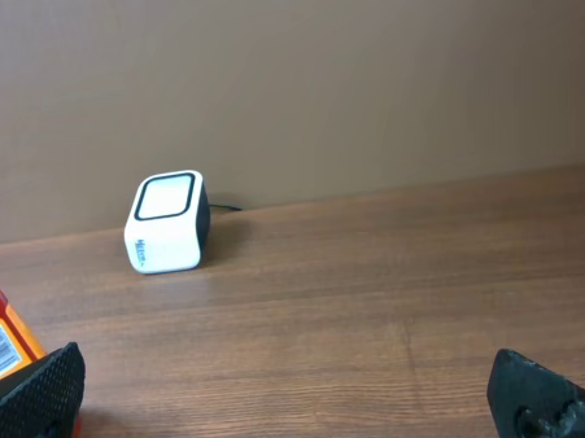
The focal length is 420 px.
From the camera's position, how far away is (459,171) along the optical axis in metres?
0.619

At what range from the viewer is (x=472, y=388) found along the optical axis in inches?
11.88

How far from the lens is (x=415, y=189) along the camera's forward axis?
61.4 cm

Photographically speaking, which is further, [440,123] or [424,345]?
[440,123]

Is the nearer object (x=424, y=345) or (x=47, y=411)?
(x=47, y=411)

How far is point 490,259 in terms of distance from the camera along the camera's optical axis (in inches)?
17.20

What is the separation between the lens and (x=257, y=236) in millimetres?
561

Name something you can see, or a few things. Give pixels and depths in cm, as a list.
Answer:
- brown wall (393,75): 55.5 cm

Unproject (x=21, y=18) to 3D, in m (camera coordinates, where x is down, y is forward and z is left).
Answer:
(-0.256, 0.525, 0.347)

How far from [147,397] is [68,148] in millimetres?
421

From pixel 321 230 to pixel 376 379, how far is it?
0.256 metres

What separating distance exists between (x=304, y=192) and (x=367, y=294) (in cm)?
25.4

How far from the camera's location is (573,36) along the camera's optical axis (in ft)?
1.740

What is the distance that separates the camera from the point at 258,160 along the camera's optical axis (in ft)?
2.011

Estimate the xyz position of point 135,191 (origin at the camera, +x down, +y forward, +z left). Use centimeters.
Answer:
(-4.3, 63.8, 24.0)

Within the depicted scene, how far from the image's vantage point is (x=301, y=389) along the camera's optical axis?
32.3 centimetres

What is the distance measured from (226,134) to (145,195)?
5.57 inches

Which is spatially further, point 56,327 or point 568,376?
point 56,327
